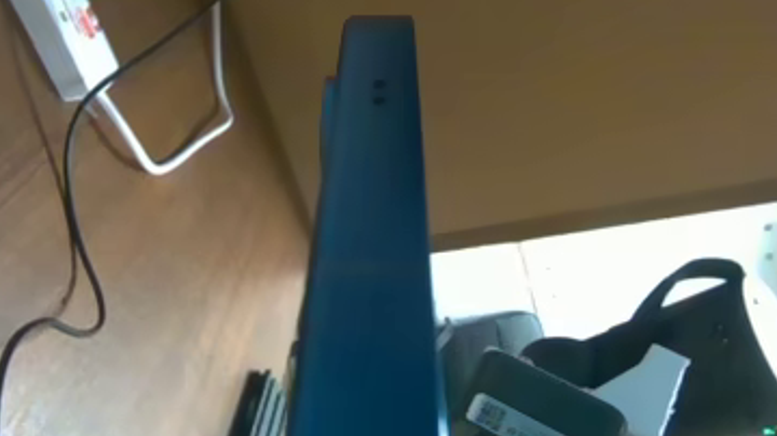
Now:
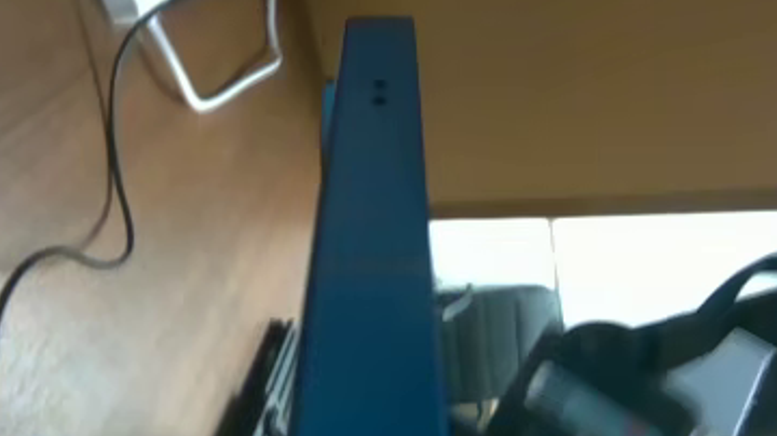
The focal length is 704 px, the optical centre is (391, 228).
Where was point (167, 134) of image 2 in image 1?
[126, 201]
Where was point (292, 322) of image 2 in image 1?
[271, 369]
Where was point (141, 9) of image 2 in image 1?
[88, 85]
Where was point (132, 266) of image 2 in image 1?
[107, 331]
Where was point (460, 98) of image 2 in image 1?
hidden
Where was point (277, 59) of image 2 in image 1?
[229, 118]
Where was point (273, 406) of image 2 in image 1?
out of view
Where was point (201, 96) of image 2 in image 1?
[157, 161]
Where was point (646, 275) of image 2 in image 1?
[620, 288]
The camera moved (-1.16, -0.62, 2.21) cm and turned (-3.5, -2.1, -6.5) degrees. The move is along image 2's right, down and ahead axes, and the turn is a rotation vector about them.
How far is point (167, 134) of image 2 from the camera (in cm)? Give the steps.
Same point in image 1: (126, 201)
Lens distortion: small
Without the rotation = (126, 201) rotated by (3.5, 2.1, 6.5) degrees = (161, 130)
Parallax in x = 161 - 167 = -6 px, too small to triangulate
Depth ≈ 56.7 cm
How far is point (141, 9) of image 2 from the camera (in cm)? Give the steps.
Same point in image 1: (88, 85)
Lens distortion: small
Without the rotation = (88, 85) rotated by (3.5, 2.1, 6.5) degrees = (134, 10)
Parallax in x = 134 - 141 = -7 px, too small to triangulate
Depth ≈ 50.3 cm
